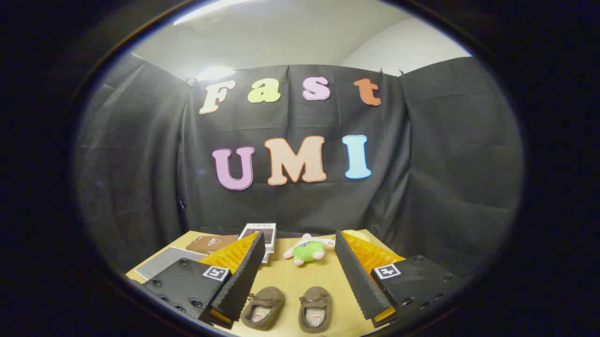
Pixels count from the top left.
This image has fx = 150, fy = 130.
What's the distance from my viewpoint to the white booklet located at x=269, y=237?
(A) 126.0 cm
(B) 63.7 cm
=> B
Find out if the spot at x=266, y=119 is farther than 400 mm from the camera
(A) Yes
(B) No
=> A
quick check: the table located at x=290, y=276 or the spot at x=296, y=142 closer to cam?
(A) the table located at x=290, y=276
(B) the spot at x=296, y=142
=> A
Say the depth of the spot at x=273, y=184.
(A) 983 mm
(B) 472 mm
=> A
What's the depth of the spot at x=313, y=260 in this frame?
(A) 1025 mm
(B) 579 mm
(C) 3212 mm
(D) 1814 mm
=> B
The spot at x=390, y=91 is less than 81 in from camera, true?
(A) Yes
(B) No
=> A
